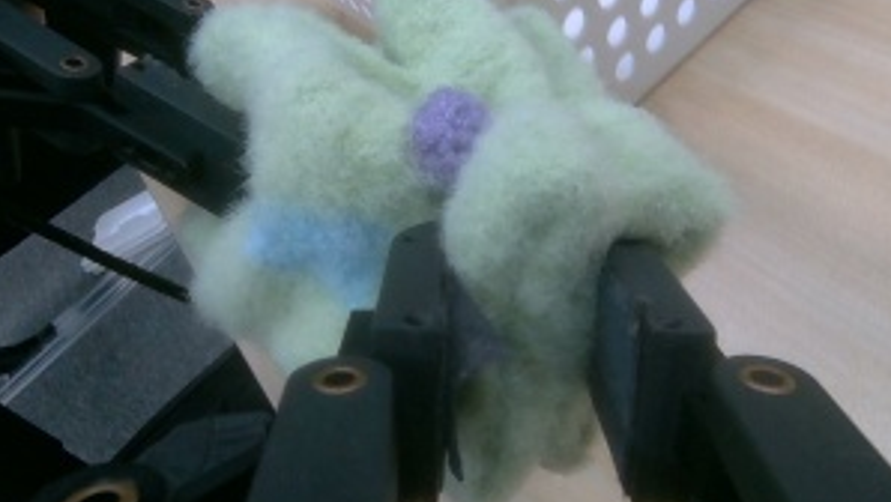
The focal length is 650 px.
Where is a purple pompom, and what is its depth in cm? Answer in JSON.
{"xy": [452, 118], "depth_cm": 9.7}
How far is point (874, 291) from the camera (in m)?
0.168
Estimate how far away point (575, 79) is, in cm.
11.2
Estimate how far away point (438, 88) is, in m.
0.105
